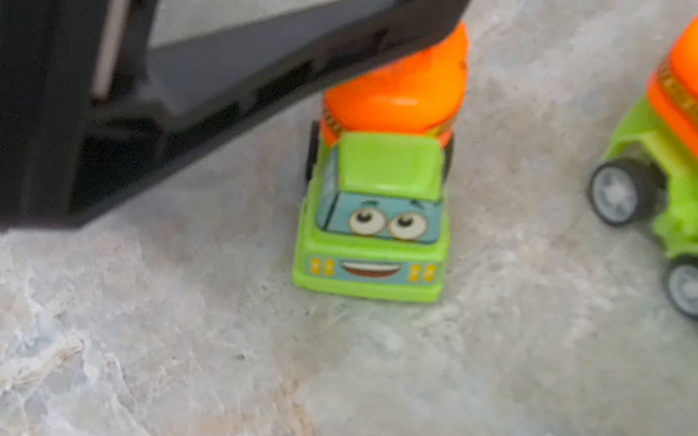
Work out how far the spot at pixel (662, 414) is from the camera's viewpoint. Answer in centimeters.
12.2 centimeters
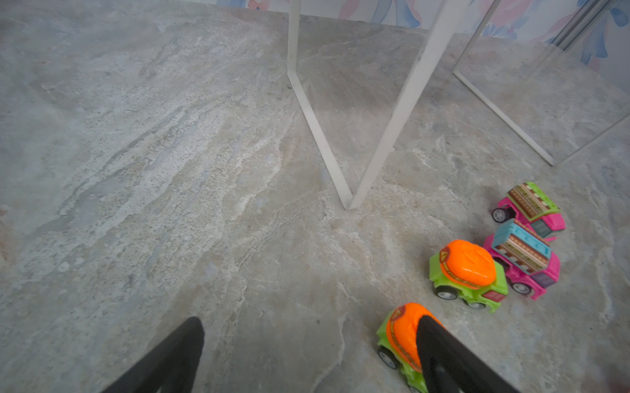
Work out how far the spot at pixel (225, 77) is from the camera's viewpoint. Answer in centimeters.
26.9 centimeters
